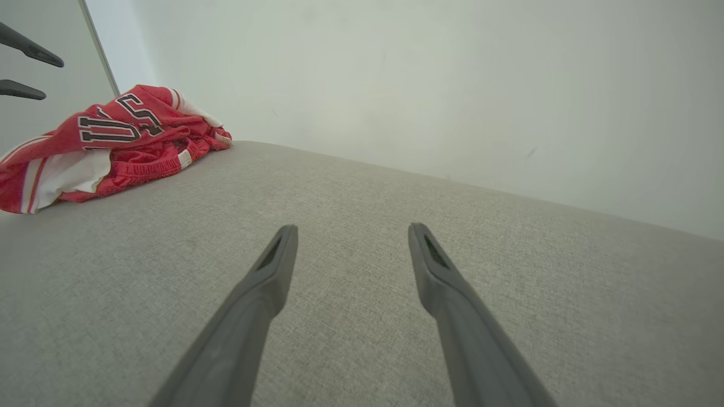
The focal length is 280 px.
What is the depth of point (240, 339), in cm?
6.9
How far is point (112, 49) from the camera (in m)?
0.840
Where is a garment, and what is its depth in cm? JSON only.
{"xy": [129, 142], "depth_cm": 33.5}
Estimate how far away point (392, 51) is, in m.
0.487
